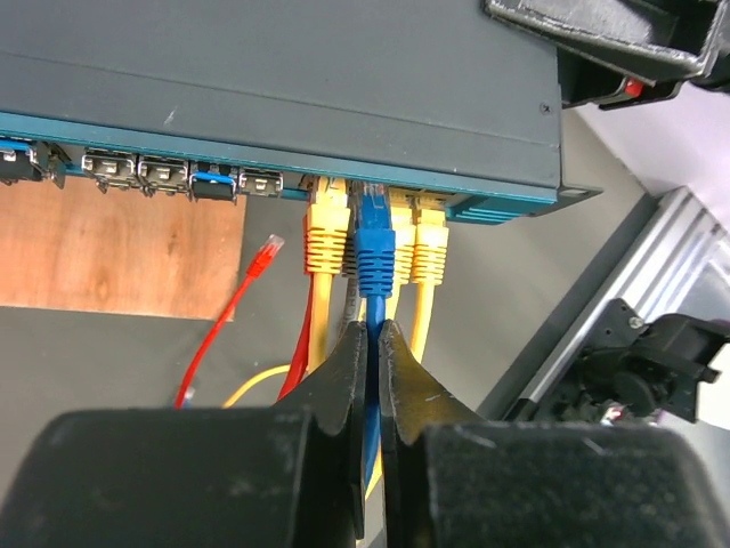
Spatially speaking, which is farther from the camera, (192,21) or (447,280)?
(447,280)

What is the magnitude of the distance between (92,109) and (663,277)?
0.645 metres

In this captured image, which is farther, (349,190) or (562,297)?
(562,297)

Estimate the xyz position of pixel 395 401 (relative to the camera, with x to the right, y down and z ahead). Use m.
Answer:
(0.005, 0.023, 0.082)

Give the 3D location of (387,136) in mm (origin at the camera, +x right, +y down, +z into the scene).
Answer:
(5, -45, 145)

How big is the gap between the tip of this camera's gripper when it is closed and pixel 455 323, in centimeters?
34.0

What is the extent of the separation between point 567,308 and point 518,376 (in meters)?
0.106

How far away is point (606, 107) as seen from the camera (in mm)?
227

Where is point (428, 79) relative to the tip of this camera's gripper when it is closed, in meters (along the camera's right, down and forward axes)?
(0.019, -0.086, 0.004)

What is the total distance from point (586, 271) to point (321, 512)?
0.568 meters

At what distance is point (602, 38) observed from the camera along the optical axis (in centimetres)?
16.2

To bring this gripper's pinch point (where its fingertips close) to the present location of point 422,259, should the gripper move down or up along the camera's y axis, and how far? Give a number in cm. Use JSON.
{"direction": "up", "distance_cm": 2.5}

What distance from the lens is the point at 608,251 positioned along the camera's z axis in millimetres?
562

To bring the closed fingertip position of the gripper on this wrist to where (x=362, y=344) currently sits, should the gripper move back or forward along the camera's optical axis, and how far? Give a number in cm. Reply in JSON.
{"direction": "back", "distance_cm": 2.9}

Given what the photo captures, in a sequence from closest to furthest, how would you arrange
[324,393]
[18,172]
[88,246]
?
[324,393] → [18,172] → [88,246]

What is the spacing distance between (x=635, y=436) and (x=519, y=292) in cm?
49.8

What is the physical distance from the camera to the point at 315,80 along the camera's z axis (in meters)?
0.140

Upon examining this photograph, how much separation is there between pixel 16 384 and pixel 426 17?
15.80 inches

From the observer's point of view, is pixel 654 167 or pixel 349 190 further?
pixel 654 167

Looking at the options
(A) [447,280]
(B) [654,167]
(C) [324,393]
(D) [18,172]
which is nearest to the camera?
(C) [324,393]

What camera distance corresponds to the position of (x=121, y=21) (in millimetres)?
125

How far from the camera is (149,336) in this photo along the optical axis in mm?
385

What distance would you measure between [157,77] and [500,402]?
451 mm

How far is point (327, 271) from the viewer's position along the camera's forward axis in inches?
5.89

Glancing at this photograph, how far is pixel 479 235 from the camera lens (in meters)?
0.504

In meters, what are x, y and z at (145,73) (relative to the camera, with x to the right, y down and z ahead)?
(-0.064, -0.057, 0.125)

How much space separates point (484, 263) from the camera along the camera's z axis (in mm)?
499
